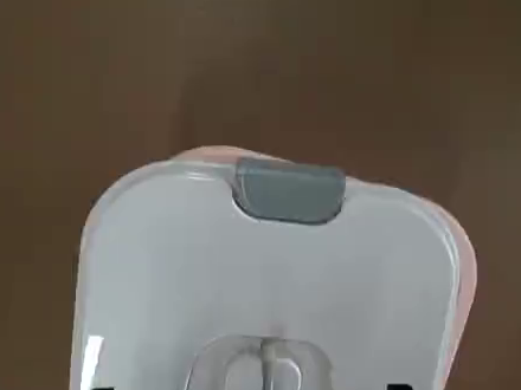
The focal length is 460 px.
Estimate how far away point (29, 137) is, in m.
0.403
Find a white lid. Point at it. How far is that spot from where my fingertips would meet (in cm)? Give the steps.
Where the fingertips would meet: at (255, 388), depth ≈ 15.6 cm
White lid: at (217, 313), depth ≈ 28.7 cm
Forward = object depth - fingertip depth = 28.7 - 15.6 = 13.1 cm
Right of the fingertips ≈ -3.1 cm
Down from the fingertips ≈ -0.1 cm
Total distance = √(forward² + right² + down²) = √(13.1² + (-3.1)² + (-0.1)²) = 13.5 cm
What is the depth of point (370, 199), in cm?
28.4
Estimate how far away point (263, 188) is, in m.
0.276
